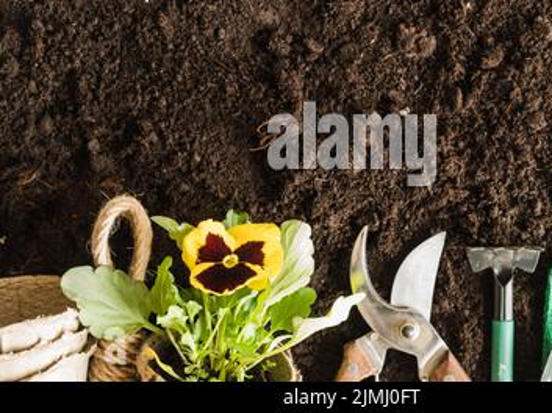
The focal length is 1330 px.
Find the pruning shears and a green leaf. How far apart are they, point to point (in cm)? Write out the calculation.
Pruning shears: pixel (399, 318), depth ≈ 83.8 cm
Green leaf: pixel (108, 301), depth ≈ 78.0 cm
Gap across the image ≈ 17.3 cm
Depth gap = 83.8 − 78.0 = 5.8 cm
Straight-line distance = √(gap across the image² + depth gap²) = √(17.3² + 5.8²) = 18.2 cm
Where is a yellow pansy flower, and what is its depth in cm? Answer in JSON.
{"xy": [232, 255], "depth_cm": 76.5}
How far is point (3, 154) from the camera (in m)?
0.862
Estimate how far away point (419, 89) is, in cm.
86.6
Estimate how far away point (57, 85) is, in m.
0.865
